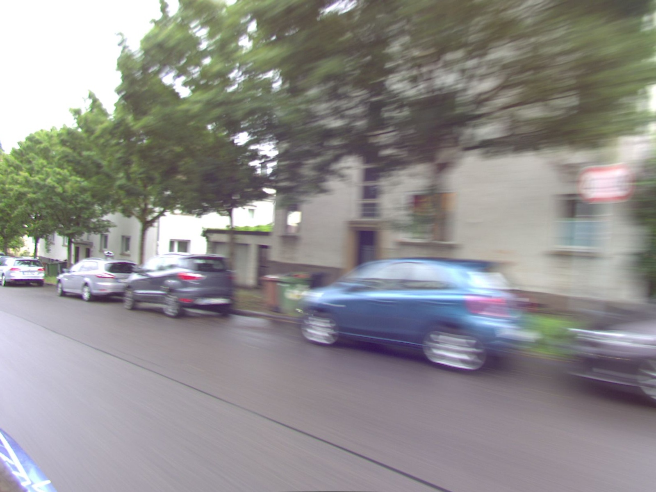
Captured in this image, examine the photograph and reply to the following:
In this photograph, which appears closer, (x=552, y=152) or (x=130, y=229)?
(x=552, y=152)

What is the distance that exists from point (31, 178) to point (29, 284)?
691 cm

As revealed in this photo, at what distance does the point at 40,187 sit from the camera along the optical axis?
21.5 m

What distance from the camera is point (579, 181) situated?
9886mm

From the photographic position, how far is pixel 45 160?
2548cm

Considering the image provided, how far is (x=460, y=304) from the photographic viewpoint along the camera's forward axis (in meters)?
5.35

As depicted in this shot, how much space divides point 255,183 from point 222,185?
1602mm

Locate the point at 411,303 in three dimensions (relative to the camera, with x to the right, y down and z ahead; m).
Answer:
(1.18, 0.78, 5.73)

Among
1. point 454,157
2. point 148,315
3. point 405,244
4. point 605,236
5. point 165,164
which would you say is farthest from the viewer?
point 165,164

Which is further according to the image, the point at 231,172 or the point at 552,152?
the point at 231,172

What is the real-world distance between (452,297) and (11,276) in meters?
23.4

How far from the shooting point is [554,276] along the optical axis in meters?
10.3

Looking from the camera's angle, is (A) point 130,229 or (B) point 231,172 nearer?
(B) point 231,172

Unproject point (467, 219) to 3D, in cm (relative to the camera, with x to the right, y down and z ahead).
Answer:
(402, -75, 1173)

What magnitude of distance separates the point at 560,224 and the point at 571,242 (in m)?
0.49

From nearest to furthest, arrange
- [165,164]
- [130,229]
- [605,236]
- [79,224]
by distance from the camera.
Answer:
[605,236], [165,164], [79,224], [130,229]

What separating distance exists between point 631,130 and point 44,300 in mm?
17487

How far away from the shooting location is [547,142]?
7329 millimetres

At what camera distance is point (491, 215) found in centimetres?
1130

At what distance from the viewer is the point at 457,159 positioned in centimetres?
870

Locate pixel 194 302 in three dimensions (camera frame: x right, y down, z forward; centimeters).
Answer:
(-331, 136, 1017)

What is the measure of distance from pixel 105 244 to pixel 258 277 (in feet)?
61.1

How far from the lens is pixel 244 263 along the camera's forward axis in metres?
19.1
